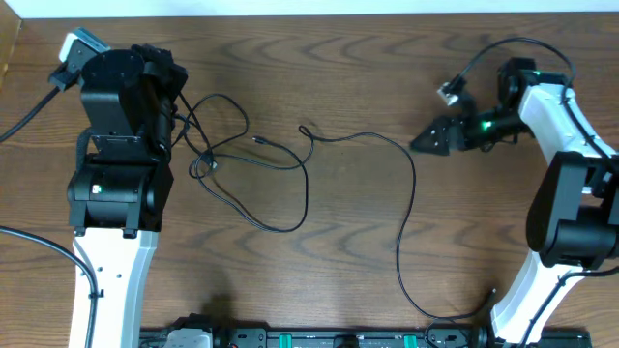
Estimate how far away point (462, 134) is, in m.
0.764
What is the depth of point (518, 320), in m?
0.623
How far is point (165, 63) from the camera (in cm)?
51.4
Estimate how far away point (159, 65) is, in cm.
51.3
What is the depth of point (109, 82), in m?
0.398
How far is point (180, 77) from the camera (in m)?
0.531
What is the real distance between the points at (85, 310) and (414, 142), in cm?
60.8
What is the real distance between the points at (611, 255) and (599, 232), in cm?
3.4
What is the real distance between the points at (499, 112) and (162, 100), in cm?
54.4
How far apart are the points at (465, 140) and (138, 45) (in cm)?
54.2
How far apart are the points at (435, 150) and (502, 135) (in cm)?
11.2
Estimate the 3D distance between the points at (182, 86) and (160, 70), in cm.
3.4
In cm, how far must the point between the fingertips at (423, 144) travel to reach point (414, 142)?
5.3
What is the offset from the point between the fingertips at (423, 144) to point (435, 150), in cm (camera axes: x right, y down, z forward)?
0.1, 1.6, -8.2
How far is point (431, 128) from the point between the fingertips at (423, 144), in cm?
8.8
